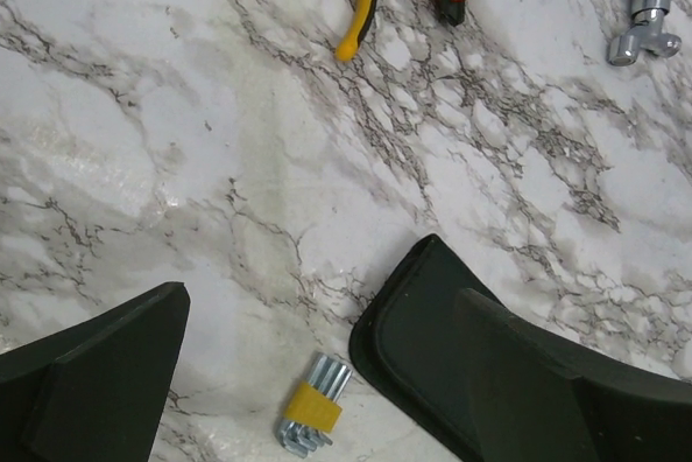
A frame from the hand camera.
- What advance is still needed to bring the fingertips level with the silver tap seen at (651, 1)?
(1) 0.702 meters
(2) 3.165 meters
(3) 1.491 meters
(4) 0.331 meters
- 4
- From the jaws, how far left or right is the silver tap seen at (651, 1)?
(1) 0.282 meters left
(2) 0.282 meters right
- 2
